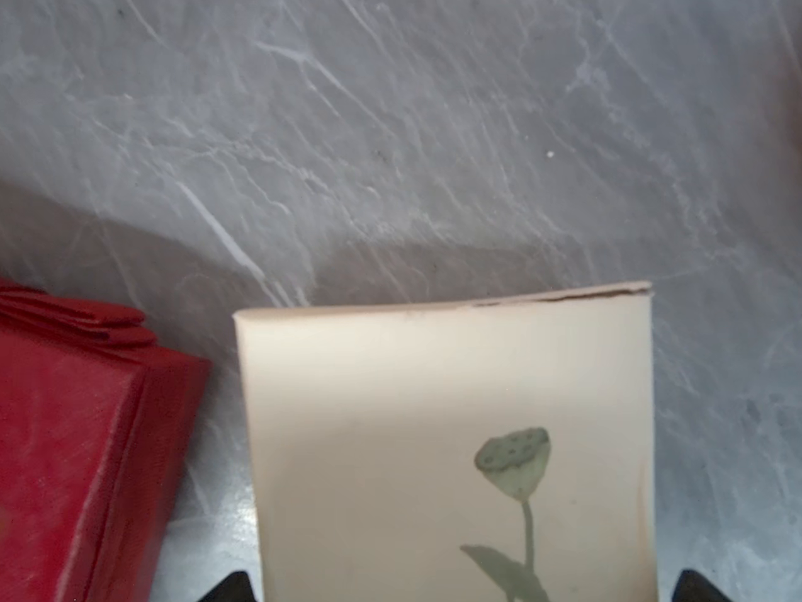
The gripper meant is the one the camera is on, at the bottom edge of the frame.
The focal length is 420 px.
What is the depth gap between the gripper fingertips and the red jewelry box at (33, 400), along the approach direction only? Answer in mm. 8
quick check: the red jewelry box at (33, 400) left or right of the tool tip left
